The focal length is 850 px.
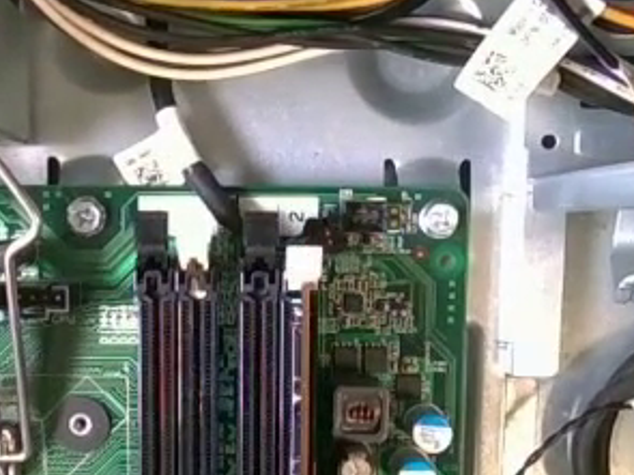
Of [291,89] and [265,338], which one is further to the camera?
[291,89]

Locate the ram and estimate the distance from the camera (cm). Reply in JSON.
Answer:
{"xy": [306, 439], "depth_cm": 15.9}

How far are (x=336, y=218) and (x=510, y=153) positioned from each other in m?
0.04

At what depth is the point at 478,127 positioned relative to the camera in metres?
0.19

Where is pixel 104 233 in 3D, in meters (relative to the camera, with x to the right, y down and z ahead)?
(-0.043, -0.001, 0.171)

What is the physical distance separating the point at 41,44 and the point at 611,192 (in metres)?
0.12

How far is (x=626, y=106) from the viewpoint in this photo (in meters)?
0.18

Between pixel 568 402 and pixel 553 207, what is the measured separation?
0.05m

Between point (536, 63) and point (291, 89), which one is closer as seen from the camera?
point (536, 63)

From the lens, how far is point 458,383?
0.585ft

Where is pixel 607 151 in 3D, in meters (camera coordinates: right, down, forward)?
(0.060, -0.017, 0.184)

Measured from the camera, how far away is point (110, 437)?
0.17 meters

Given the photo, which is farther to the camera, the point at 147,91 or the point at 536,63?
the point at 147,91

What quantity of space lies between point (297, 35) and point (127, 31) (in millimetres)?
34

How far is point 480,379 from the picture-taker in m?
0.19

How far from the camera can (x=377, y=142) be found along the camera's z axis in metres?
0.19

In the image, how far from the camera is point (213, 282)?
0.547 feet

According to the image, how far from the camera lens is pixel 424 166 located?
0.19 m
